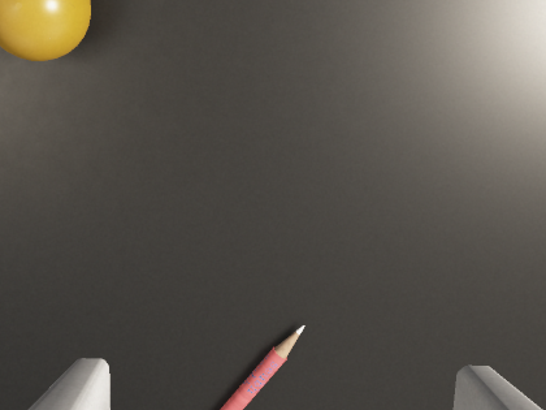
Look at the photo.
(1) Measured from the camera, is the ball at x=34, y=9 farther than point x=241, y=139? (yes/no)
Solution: no
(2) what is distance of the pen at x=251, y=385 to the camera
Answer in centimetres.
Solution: The z-distance from the camera to the pen at x=251, y=385 is 30.4 cm.
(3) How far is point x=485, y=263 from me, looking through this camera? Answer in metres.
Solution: The estimated depth of point x=485, y=263 from the camera is 0.302 m.
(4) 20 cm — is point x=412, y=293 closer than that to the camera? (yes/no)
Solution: no
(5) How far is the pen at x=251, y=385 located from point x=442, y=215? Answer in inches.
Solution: Taking depth into account, the pen at x=251, y=385 and point x=442, y=215 are 4.6 in apart.
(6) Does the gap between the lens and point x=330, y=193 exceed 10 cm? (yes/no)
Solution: yes
